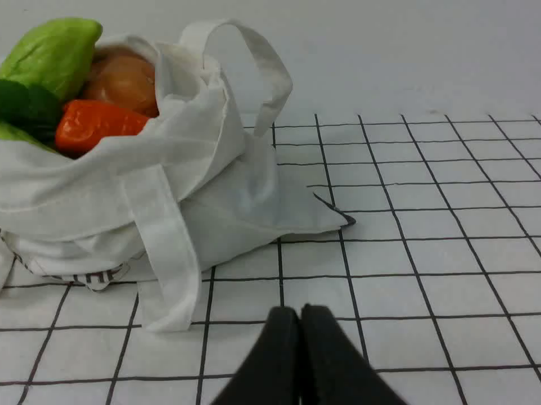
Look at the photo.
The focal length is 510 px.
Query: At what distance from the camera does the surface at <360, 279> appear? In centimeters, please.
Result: 37.1 cm
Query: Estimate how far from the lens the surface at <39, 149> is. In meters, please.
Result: 0.286 m
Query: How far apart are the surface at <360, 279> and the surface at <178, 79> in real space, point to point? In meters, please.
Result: 0.197 m
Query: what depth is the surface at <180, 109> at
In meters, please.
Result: 0.315 m
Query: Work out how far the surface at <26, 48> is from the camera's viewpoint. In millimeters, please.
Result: 330 mm
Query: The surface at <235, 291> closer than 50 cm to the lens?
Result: yes
